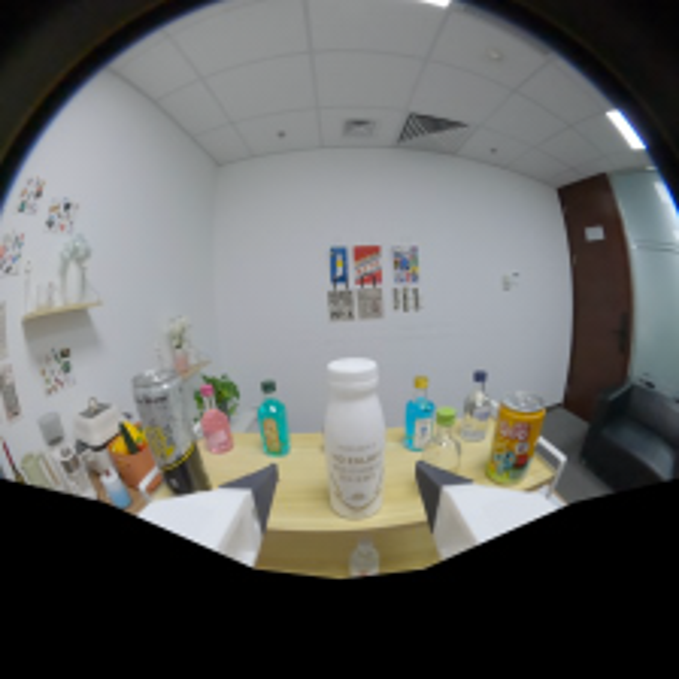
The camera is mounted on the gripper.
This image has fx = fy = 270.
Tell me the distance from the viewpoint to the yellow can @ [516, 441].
Estimated at 0.204 m.
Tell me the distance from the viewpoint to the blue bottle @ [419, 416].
Estimated at 0.310 m.
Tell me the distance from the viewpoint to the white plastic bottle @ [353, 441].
Estimated at 0.194 m.
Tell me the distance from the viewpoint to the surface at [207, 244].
Estimated at 1.806 m.
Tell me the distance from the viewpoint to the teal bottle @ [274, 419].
Estimated at 0.316 m.
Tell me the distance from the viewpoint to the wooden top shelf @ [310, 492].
Estimated at 0.253 m.
